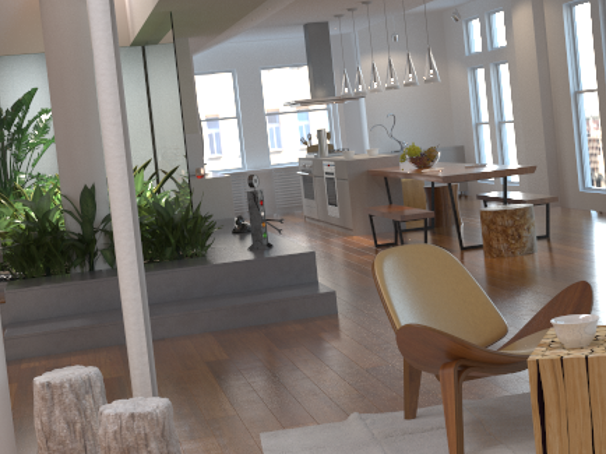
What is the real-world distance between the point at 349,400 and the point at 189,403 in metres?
0.84

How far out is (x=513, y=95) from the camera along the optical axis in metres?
15.6

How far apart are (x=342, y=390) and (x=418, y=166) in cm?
689

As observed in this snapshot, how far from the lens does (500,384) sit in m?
5.64

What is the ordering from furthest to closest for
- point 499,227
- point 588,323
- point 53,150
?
point 53,150 > point 499,227 > point 588,323

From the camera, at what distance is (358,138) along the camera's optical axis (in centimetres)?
1840

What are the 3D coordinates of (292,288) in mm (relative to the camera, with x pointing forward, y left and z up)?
(8645, 66, -423)

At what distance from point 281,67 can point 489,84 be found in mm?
3448

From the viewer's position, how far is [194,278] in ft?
28.6

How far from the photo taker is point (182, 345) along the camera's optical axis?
7741mm

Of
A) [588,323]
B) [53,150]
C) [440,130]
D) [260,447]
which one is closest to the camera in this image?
[588,323]

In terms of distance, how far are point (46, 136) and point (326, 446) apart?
357 inches

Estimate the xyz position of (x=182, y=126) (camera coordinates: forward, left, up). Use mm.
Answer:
(10056, 955, 807)

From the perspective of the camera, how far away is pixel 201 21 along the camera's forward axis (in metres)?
11.2

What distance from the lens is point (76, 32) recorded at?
9088 mm

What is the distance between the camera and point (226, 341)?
7701 millimetres

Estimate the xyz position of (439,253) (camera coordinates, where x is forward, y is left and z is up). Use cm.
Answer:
(514, -57, -11)

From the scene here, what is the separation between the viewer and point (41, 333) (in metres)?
7.96

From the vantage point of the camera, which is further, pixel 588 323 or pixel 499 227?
pixel 499 227

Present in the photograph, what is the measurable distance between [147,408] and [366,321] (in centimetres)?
345

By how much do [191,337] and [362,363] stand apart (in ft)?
5.92

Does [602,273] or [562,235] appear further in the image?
[562,235]

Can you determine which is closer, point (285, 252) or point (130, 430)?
point (130, 430)
